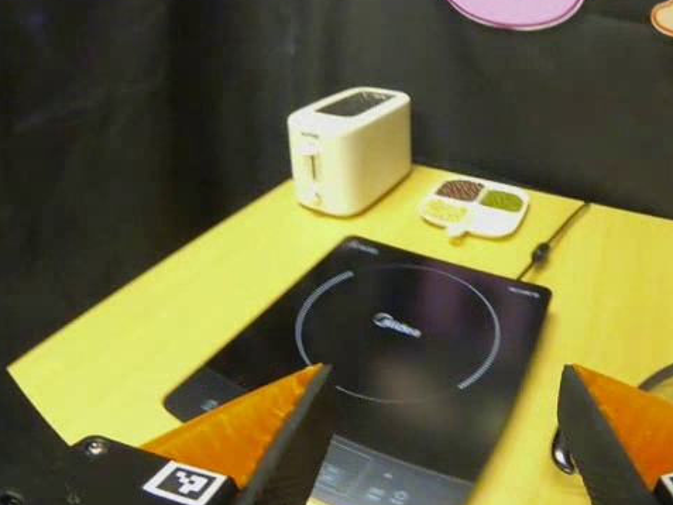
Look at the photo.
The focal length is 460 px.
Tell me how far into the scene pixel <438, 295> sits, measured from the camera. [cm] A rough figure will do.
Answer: 47 centimeters
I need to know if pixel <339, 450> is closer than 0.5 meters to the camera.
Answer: Yes
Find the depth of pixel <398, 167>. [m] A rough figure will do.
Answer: 0.75 meters
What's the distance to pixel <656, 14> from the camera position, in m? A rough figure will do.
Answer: 0.45 meters
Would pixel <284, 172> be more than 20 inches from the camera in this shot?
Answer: Yes
